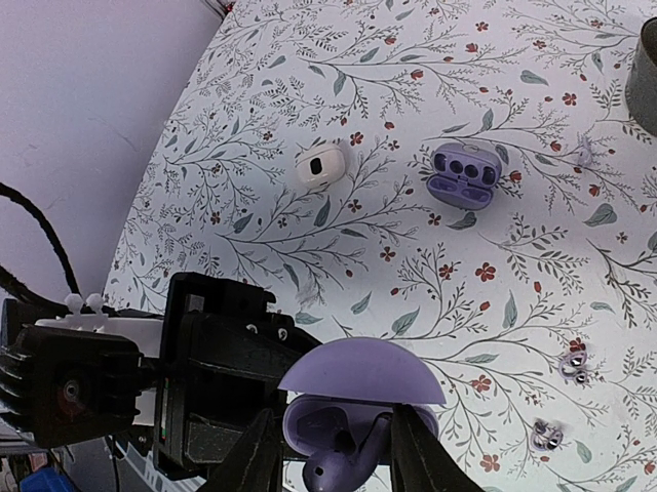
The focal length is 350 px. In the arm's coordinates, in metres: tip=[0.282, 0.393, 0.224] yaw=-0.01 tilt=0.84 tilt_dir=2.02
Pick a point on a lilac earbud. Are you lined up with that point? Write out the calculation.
Lilac earbud: at (339, 470)
Spot straight below the gripper: (341, 419)
Gap right in the image ≈ 0.000 m
Gap up in the image ≈ -0.016 m
Image right, in the arm's axes = (cos(yaw), sin(yaw)) = (cos(-0.01), sin(-0.01)) = (1.000, -0.010)
Image up, in the arm's axes = (-sin(yaw), cos(yaw)) = (0.010, 1.000)
Move = gap right × image right + gap up × image up = 0.000 × (1.000, -0.010) + (-0.016) × (0.010, 1.000) = (0.000, -0.016) m
Target = tip + move = (0.282, 0.393) + (0.000, -0.016) = (0.282, 0.377) m
Length of the move = √(0.000² + (-0.016)²) = 0.016 m
Lined up (within 0.02 m)? 0.016 < 0.02, so yes
